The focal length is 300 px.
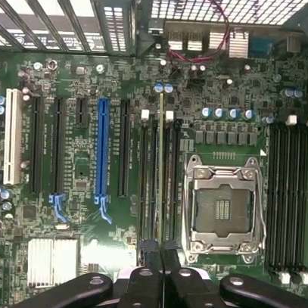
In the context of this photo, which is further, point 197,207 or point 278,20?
point 197,207

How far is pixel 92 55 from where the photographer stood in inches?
11.20

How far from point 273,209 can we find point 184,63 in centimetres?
16.6

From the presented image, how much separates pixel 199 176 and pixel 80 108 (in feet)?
0.419

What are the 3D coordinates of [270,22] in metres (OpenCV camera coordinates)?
(0.097, -0.110, 0.250)

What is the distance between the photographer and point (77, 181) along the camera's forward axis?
0.280 meters

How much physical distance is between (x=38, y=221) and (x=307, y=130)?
271mm

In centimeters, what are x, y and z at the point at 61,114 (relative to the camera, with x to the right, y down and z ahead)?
(-8.6, -3.6, 27.4)

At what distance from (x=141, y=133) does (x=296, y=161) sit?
0.154m

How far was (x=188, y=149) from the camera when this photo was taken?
0.941ft

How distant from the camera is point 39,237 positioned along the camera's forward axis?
27.7 centimetres

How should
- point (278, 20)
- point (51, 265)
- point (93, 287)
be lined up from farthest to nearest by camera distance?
point (51, 265)
point (278, 20)
point (93, 287)

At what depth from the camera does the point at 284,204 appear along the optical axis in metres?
0.290

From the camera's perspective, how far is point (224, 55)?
0.270m

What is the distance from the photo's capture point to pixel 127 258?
28.1cm

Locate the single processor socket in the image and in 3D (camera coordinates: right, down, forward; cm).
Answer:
[221,207], at (6.4, 5.1, 28.6)

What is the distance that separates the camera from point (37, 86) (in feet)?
0.912

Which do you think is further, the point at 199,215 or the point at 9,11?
the point at 199,215
